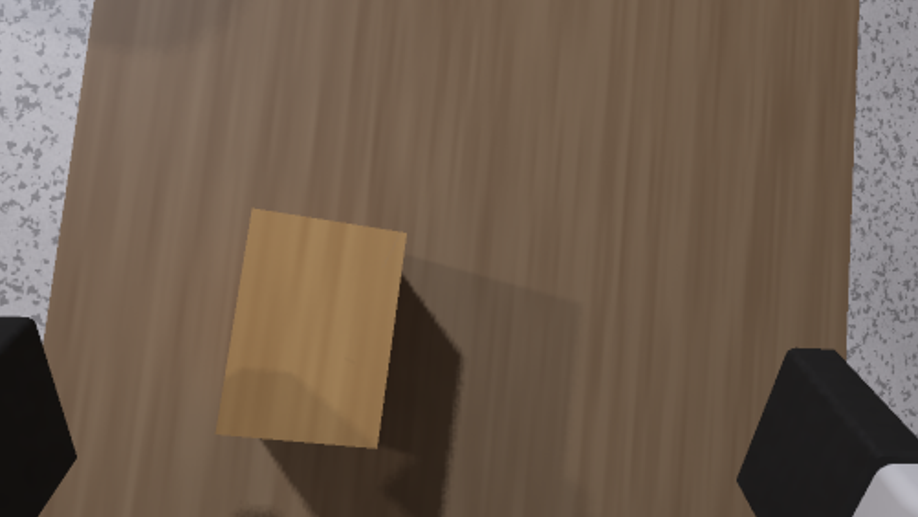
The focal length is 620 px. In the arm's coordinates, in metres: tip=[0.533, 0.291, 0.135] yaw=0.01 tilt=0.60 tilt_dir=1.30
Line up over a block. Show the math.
Block: pixel (312, 330)
Going straight down, the gripper lands at: (369, 364)
Offset right in the picture ~ -0.015 m
Offset up in the picture ~ 0.009 m
Picture right, in the arm's axes = (cos(yaw), sin(yaw)) = (cos(0.01), sin(0.01)) = (1.000, 0.010)
Picture up, in the arm's axes = (-sin(yaw), cos(yaw)) = (-0.010, 1.000)
Move = offset right * picture right + offset up * picture up = -0.015 * (1.000, 0.010) + 0.009 * (-0.010, 1.000) = (-0.015, 0.009) m
New position = tip + move = (0.533, 0.291) + (-0.015, 0.009) = (0.518, 0.300) m
Distance to move = sqrt((-0.015)**2 + 0.009**2) = 0.017 m
Lined up before the move (within 0.02 m)? 0.017 < 0.02, so yes
